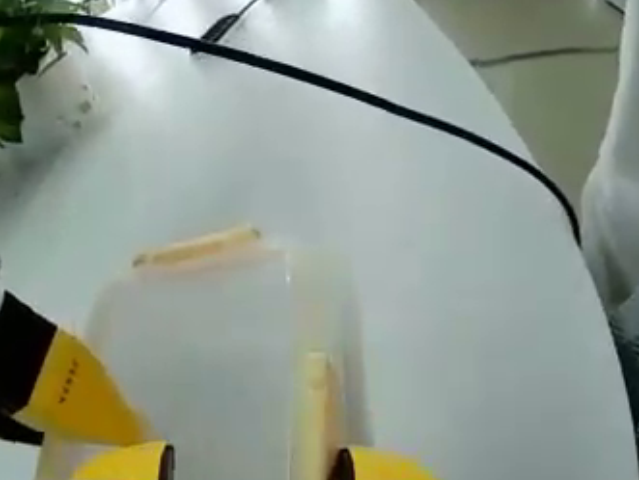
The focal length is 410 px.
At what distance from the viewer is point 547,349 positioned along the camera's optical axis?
170 millimetres

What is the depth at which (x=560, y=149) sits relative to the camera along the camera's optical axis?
4.331ft

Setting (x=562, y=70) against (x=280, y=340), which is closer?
(x=280, y=340)

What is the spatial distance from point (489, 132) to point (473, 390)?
7.22 inches

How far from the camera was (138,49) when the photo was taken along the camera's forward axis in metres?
0.74

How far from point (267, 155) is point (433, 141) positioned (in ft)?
0.43

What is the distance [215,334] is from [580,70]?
82.37 inches

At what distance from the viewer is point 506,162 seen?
248 mm

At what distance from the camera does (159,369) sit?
213mm

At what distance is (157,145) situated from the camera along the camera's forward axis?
0.40 meters

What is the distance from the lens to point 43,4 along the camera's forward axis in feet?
1.30

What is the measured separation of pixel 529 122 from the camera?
56.85 inches

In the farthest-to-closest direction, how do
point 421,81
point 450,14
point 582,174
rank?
point 450,14
point 582,174
point 421,81

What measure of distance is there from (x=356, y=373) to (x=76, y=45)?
0.59 metres

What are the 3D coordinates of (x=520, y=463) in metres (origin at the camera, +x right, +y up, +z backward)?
(0.091, -0.093, -0.142)

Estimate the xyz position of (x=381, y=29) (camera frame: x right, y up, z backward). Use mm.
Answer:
(77, 239, -422)

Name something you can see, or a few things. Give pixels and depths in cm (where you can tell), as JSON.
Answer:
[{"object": "container", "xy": [215, 448], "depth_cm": 17.3}, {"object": "black cable", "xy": [373, 101]}]

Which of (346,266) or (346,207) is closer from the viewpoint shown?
(346,266)
